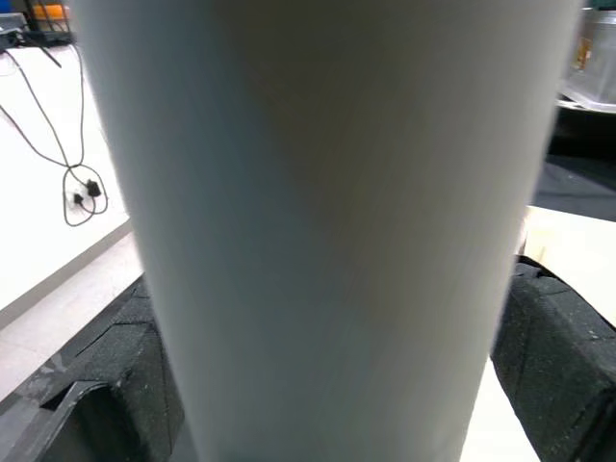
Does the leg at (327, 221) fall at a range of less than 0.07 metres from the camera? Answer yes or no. yes
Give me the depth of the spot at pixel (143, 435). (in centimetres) 6.5 centimetres
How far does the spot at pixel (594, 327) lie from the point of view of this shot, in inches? 2.6 inches
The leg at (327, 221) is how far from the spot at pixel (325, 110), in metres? 0.012 metres
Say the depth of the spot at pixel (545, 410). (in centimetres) 6.9 centimetres
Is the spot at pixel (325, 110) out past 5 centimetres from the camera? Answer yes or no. no
